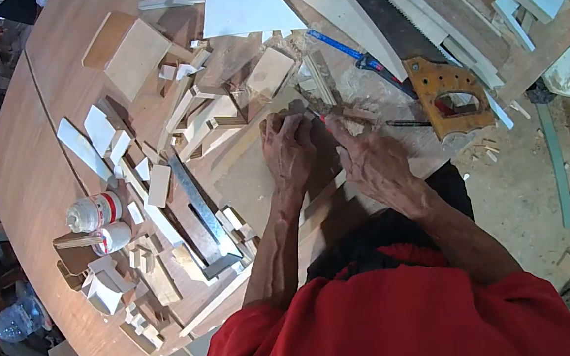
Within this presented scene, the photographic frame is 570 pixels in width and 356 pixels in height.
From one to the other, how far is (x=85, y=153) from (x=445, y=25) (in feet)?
2.857

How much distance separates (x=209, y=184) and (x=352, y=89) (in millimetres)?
325

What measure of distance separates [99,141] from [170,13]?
0.335m

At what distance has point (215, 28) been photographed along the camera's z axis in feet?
1.711

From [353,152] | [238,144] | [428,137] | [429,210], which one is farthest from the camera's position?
[238,144]

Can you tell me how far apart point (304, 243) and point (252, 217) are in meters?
0.109

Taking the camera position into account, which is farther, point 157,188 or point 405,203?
point 157,188

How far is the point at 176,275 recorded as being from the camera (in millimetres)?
661

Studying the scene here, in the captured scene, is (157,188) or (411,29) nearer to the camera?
(411,29)

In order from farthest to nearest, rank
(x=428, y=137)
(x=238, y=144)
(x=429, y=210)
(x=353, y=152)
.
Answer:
1. (x=238, y=144)
2. (x=428, y=137)
3. (x=353, y=152)
4. (x=429, y=210)

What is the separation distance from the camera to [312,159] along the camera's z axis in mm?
464

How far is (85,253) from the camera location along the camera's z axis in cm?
69.0

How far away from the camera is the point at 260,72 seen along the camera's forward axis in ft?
1.724

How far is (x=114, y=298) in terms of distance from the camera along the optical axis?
25.81 inches

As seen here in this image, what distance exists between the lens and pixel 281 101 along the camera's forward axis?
519 millimetres

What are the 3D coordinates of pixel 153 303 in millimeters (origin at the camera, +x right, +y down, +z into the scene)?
(-353, 328, 702)

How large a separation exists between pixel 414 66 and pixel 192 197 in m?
0.476

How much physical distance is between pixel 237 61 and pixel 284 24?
113 mm

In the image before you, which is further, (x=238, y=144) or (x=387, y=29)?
(x=238, y=144)

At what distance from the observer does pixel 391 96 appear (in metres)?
0.476

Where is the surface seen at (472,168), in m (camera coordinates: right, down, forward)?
(0.807, -0.050, 1.126)

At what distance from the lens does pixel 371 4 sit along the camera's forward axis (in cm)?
41.0

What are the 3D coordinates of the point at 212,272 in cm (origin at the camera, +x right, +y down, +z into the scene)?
(-15.6, 19.9, 60.9)
